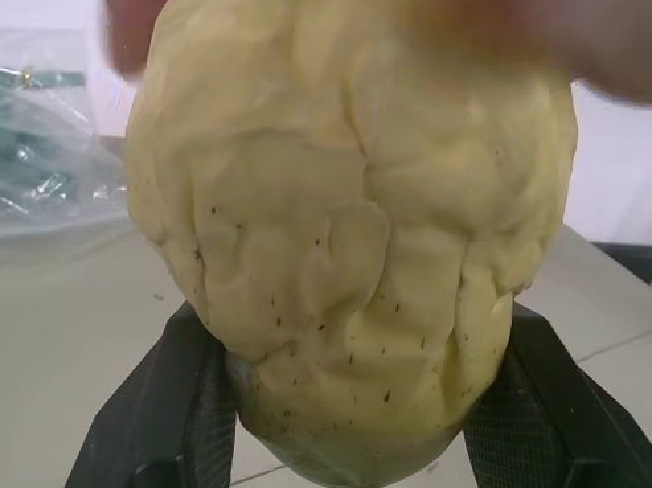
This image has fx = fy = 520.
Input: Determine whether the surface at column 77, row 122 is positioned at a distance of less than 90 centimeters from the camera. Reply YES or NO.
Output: YES
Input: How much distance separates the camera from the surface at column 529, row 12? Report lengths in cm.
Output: approx. 6.8 centimeters
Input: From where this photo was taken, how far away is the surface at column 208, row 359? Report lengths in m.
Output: approx. 0.066 meters
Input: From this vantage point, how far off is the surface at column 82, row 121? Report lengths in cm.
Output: approx. 46.9 centimeters
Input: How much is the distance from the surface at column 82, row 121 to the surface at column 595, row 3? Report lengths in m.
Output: approx. 0.481 meters
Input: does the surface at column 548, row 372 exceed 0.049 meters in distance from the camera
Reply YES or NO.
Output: YES
